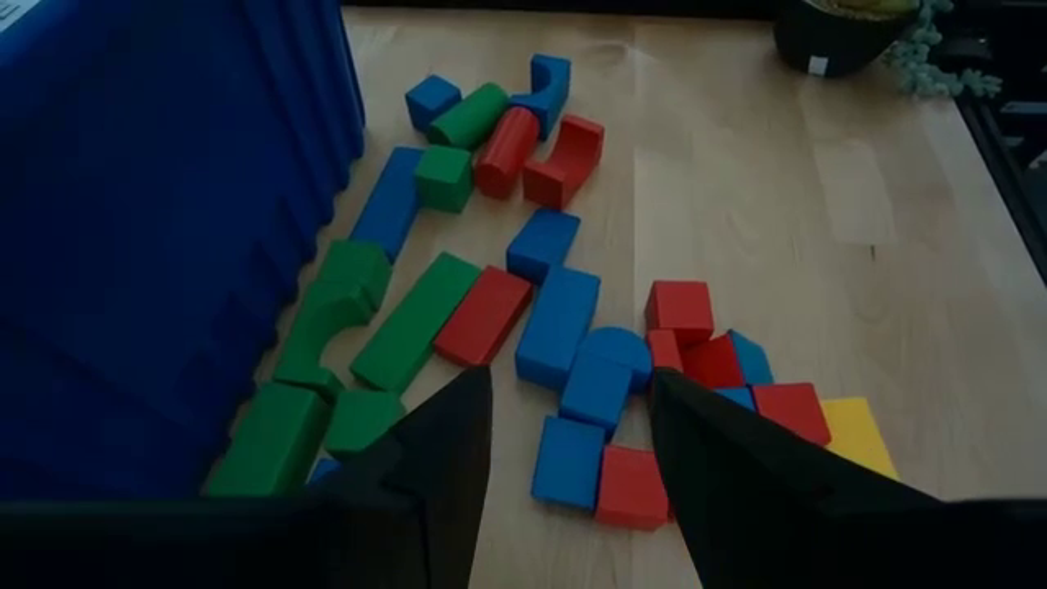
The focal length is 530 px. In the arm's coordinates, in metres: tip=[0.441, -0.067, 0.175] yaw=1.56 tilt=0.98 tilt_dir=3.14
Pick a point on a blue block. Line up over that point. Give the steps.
Blue block: pixel (565, 481)
Going straight down, the gripper lands at: (553, 556)
Error right in the picture ≈ 0.005 m
Error up in the picture ≈ 0.027 m
Picture right, in the arm's axes = (cos(yaw), sin(yaw)) = (cos(1.56), sin(1.56)) = (0.011, 1.000)
Picture up, in the arm's axes = (-sin(yaw), cos(yaw)) = (-1.000, 0.011)
Move = error right × picture right + error up × picture up = 0.005 × (0.011, 1.000) + 0.027 × (-1.000, 0.011) = (-0.027, 0.005) m
Target = tip + move = (0.441, -0.067) + (-0.027, 0.005) = (0.414, -0.062) m
Length of the move = √((-0.027)² + 0.005²) = 0.027 m
Lined up before moving (within 0.02 m)? 0.027 ≥ 0.02, so no
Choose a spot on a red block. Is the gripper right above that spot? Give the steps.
Red block: pixel (478, 328)
Going straight down, the gripper lands at: (553, 556)
Error right in the picture ≈ -0.040 m
Error up in the picture ≈ 0.113 m
Picture right, in the arm's axes = (cos(yaw), sin(yaw)) = (cos(1.56), sin(1.56)) = (0.011, 1.000)
Picture up, in the arm's axes = (-sin(yaw), cos(yaw)) = (-1.000, 0.011)
Move = error right × picture right + error up × picture up = -0.040 × (0.011, 1.000) + 0.113 × (-1.000, 0.011) = (-0.113, -0.039) m
Target = tip + move = (0.441, -0.067) + (-0.113, -0.039) = (0.328, -0.106) m
Length of the move = √((-0.113)² + (-0.039)²) = 0.120 m
Lined up (within 0.02 m)? 0.120 ≥ 0.02, so no
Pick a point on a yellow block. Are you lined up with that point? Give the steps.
Yellow block: pixel (856, 442)
Going straight down, the gripper lands at: (553, 556)
Error right in the picture ≈ 0.148 m
Error up in the picture ≈ 0.047 m
Picture right, in the arm's axes = (cos(yaw), sin(yaw)) = (cos(1.56), sin(1.56)) = (0.011, 1.000)
Picture up, in the arm's axes = (-sin(yaw), cos(yaw)) = (-1.000, 0.011)
Move = error right × picture right + error up × picture up = 0.148 × (0.011, 1.000) + 0.047 × (-1.000, 0.011) = (-0.045, 0.149) m
Target = tip + move = (0.441, -0.067) + (-0.045, 0.149) = (0.396, 0.082) m
Length of the move = √((-0.045)² + 0.149²) = 0.156 m
Lined up (within 0.02 m)? 0.156 ≥ 0.02, so no
